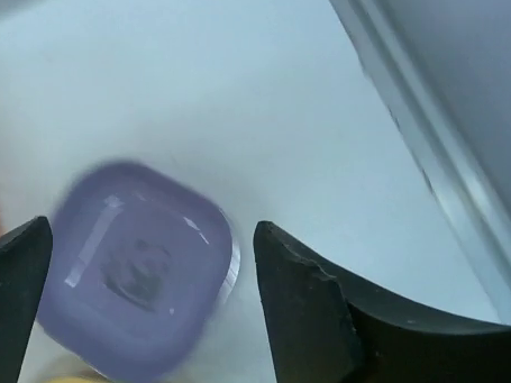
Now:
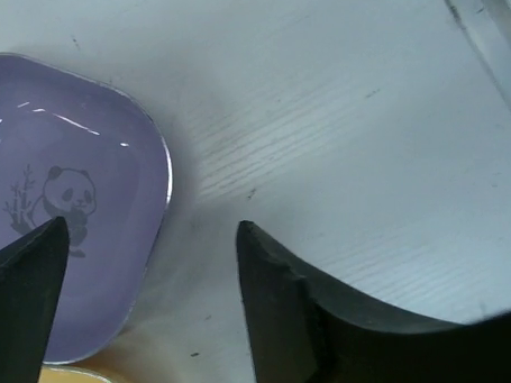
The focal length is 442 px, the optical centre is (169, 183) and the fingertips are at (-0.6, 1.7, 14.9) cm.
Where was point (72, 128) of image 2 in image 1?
[161, 215]
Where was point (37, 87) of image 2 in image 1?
[140, 183]
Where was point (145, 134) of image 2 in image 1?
[215, 223]
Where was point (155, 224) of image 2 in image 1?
[214, 293]
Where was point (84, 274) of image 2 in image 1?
[153, 326]
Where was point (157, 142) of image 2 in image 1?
[224, 230]
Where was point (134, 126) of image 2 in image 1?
[207, 217]
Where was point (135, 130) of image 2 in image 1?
[207, 220]
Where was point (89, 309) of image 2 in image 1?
[153, 352]
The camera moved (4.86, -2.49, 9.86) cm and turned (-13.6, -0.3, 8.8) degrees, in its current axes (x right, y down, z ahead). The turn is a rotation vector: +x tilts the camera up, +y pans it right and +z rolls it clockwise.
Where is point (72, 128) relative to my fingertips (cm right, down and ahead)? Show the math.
In image 1: (161, 215)
Lens distortion: small
With the camera's turn undone = (161, 215) rotated by (13.6, 0.3, -8.8) degrees = (160, 110)
Disparity in x = 160 − 72 = 88 px
Pixels from centre = 160 − 169 = -9 px
Depth = (focal length × move right − pixels from centre × move ahead) ÷ disparity = (442 × 4.86 − (-9) × 9.86) ÷ 88 = (2148.12 − (-88.74)) ÷ 88 = 2236.86 ÷ 88 = 25.4 cm
Right of the camera = (x − centre x) × depth ÷ focal length = (72 − 169) × 25.4 ÷ 442 = -5.6 cm
Down from the camera = (y − centre y) × depth ÷ focal length = (128 − 183) × 25.4 ÷ 442 = -3.2 cm
Offset = (right, down, depth) − fingertips = (-5.6, -3.2, 25.4) − (-0.6, 1.7, 14.9) = (-5.0, -4.9, 10.5) cm
Would closing now pinch that exact spot? no
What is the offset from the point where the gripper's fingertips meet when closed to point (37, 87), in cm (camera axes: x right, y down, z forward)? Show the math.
In image 1: (140, 183)
Lens distortion: small
With the camera's turn undone = (140, 183) rotated by (13.6, 0.3, -8.8) degrees = (134, 81)
Disparity in x = 134 − 37 = 97 px
Pixels from centre = 134 − 169 = -35 px
Depth = (focal length × move right − pixels from centre × move ahead) ÷ disparity = (442 × 4.86 − (-35) × 9.86) ÷ 97 = (2148.12 − (-345.1)) ÷ 97 = 2493.22 ÷ 97 = 25.7 cm
Right of the camera = (x − centre x) × depth ÷ focal length = (37 − 169) × 25.7 ÷ 442 = -7.7 cm
Down from the camera = (y − centre y) × depth ÷ focal length = (87 − 183) × 25.7 ÷ 442 = -5.6 cm
Offset = (right, down, depth) − fingertips = (-7.7, -5.6, 25.7) − (-0.6, 1.7, 14.9) = (-7.1, -7.3, 10.8) cm
Would closing now pinch that exact spot? no
